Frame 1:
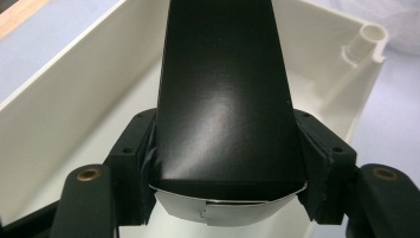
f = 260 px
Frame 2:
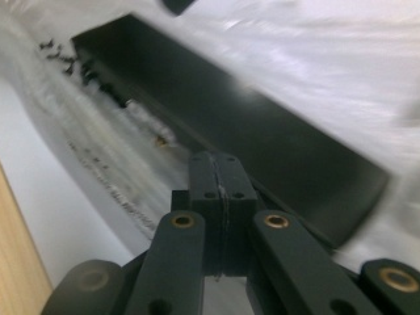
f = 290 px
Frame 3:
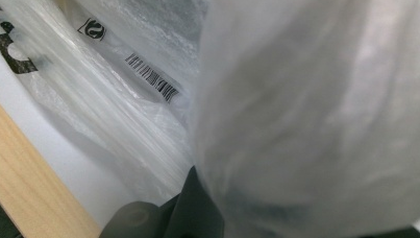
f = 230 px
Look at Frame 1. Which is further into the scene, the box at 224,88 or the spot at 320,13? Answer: It would be the spot at 320,13.
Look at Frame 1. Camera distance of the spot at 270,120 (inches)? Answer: Approximately 3.6 inches.
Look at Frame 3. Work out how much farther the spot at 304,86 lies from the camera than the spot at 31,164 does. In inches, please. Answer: The spot at 304,86 is farther by 1.1 inches.
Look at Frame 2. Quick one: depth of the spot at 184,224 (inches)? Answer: Depth: 2.7 inches.
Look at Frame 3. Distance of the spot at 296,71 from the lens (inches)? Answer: Depth: 5.9 inches.
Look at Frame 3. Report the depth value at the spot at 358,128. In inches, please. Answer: 4.7 inches or so.
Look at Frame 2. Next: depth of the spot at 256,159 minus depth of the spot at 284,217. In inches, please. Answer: 1.7 inches behind.
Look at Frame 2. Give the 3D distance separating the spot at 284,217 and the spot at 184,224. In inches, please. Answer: I get 1.0 inches.
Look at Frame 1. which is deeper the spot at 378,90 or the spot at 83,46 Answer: The spot at 378,90 is deeper.
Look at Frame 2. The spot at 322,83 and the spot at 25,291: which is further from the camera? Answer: The spot at 322,83 is farther.
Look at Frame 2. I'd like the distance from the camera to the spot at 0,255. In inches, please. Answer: Maybe 6.5 inches.
